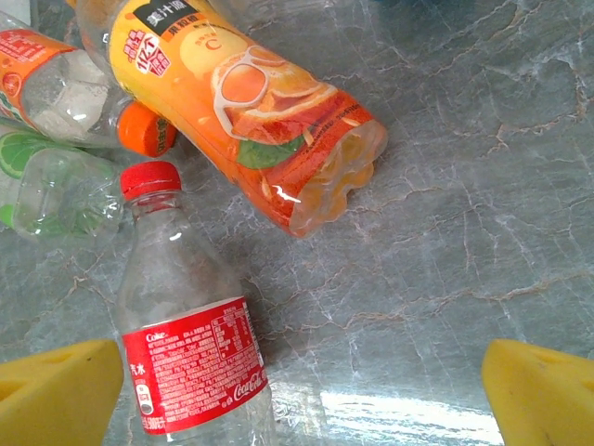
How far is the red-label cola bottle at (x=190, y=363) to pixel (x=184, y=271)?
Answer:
0.042 m
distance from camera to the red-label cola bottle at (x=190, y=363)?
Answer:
0.156 m
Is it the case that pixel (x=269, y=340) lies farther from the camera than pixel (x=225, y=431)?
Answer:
yes
